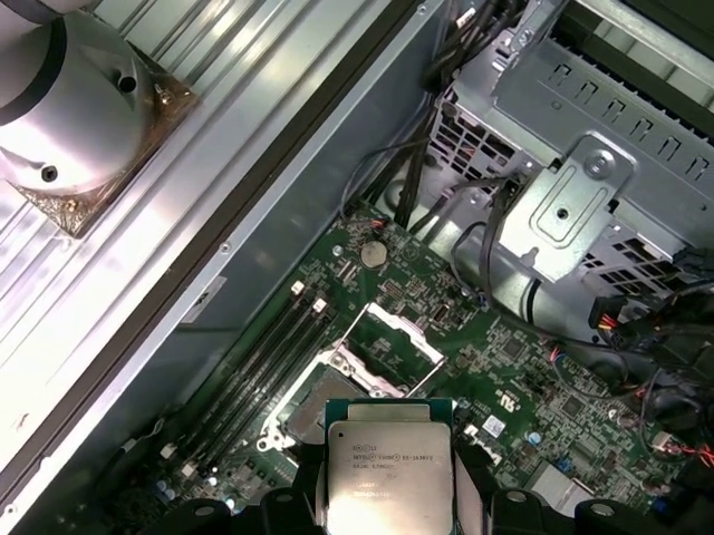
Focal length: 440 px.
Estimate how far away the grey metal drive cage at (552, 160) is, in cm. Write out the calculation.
Real size ≈ 16.1 cm
Endpoints: (449, 92), (682, 246)
Size in pixels = √((682 - 449)² + (246 - 92)²) = 279 px
Distance = focal length × real size / size in pixels = 440 × 16.1 / 279 = 25.4 cm
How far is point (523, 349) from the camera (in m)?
0.322
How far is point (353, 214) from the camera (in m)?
0.337
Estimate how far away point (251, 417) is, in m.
0.322
